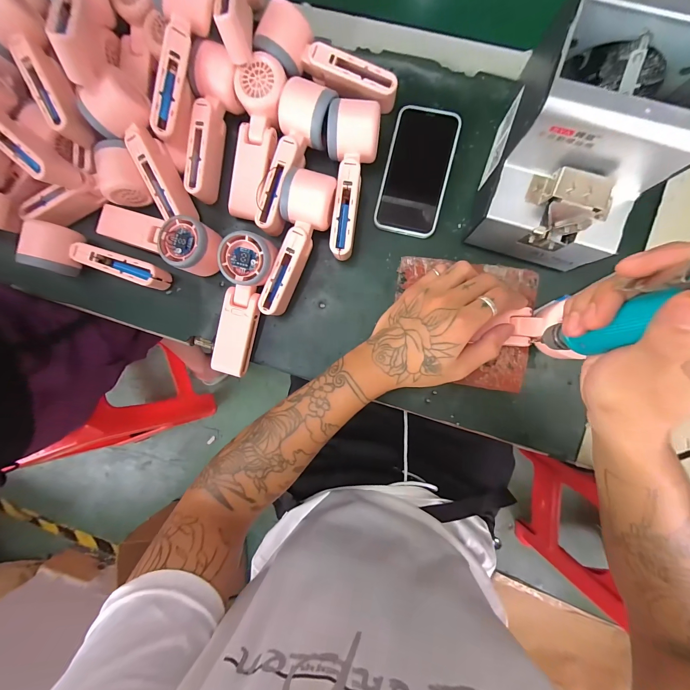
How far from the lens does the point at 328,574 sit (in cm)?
29.5

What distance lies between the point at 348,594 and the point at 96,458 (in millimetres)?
1262

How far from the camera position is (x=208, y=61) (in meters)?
0.34

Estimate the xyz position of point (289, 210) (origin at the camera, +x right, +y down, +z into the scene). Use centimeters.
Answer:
(-6.2, -15.0, 34.8)

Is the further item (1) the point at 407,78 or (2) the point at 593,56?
(1) the point at 407,78

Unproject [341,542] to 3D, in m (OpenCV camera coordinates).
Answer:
(-0.004, 0.214, 0.338)

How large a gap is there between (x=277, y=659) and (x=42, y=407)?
64.2cm

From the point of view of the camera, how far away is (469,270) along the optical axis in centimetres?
29.9

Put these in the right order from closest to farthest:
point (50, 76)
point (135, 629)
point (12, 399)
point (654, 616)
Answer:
point (135, 629) → point (654, 616) → point (50, 76) → point (12, 399)

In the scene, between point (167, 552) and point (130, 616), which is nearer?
point (130, 616)

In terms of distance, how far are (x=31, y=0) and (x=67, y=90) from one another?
12.3cm

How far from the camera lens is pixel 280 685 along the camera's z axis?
8.01 inches

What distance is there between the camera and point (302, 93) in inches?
13.86

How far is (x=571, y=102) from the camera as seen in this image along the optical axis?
8.89 inches

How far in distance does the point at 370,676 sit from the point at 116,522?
1562mm

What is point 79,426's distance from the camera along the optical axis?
688 mm

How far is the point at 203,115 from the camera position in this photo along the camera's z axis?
0.35 metres

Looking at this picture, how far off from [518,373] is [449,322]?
118mm

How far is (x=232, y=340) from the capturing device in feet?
1.23

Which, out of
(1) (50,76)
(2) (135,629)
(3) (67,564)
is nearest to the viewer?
(2) (135,629)

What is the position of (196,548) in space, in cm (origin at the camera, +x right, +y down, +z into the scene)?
(-13.2, 18.1, 27.7)

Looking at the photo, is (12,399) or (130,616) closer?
(130,616)

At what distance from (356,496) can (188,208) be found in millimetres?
434
